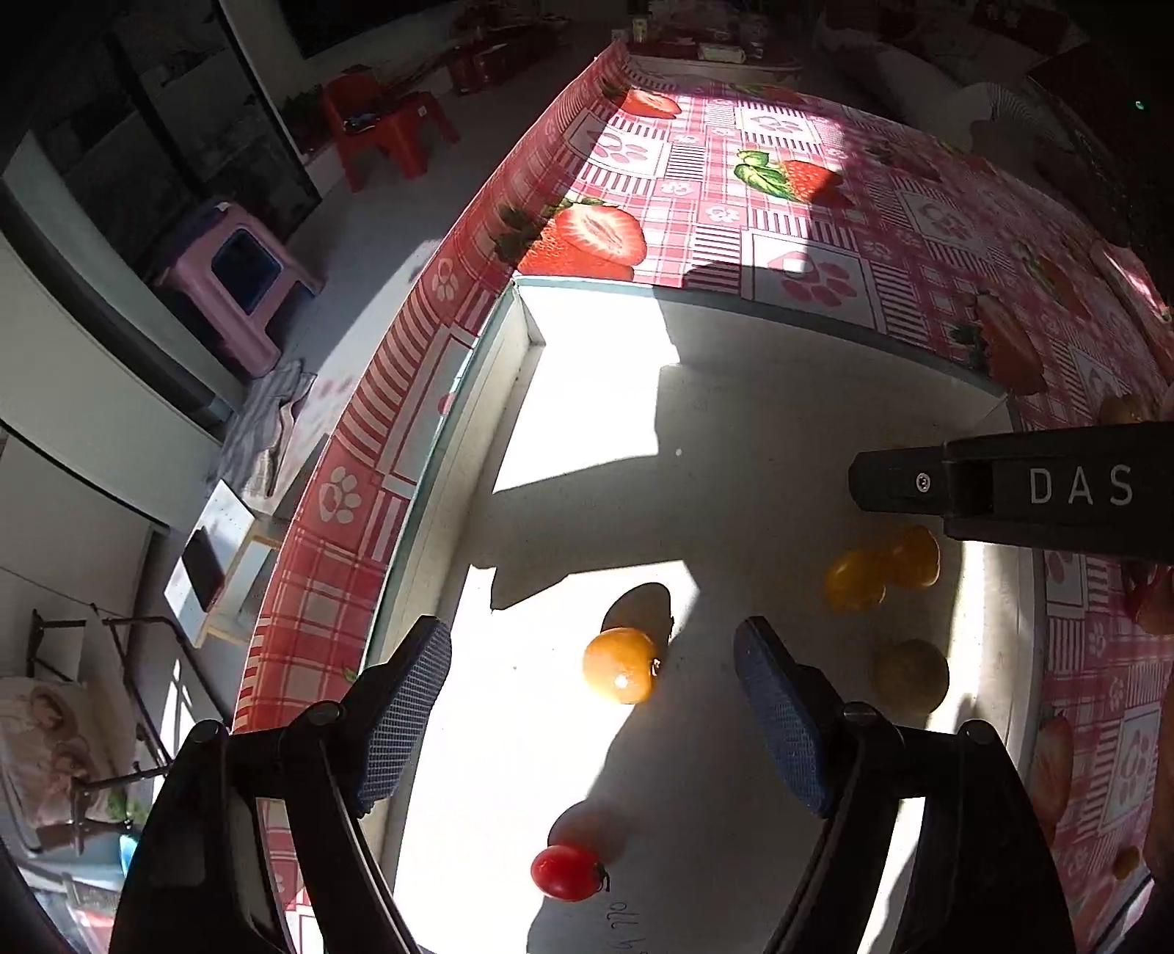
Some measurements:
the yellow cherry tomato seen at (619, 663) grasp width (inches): 0.8
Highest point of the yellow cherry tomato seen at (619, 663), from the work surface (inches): 0.9
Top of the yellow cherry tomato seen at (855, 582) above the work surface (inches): 0.8
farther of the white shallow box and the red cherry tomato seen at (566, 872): white shallow box
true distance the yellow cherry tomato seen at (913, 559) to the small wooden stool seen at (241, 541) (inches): 33.3
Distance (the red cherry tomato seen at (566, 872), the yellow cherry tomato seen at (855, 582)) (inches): 4.7
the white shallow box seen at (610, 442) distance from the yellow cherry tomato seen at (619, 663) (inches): 3.1
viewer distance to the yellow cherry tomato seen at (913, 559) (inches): 4.6
